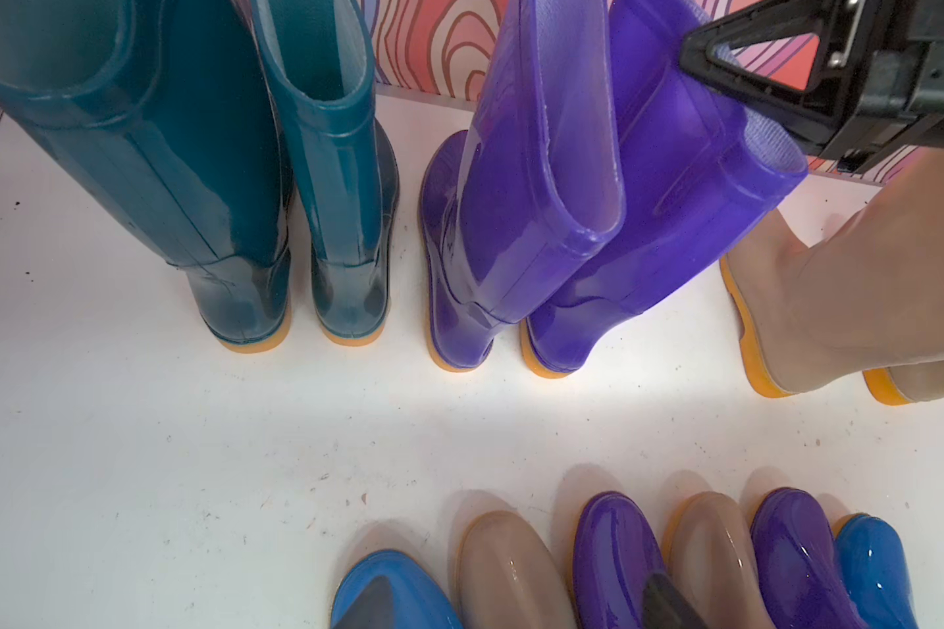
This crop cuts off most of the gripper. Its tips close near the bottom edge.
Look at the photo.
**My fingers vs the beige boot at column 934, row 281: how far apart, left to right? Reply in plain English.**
The sideways correction needed to align the end effector with the beige boot at column 934, row 281 is 30.9 centimetres right.

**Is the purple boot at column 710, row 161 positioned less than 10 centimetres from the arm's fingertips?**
No

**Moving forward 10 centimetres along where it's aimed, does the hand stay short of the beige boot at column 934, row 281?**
Yes

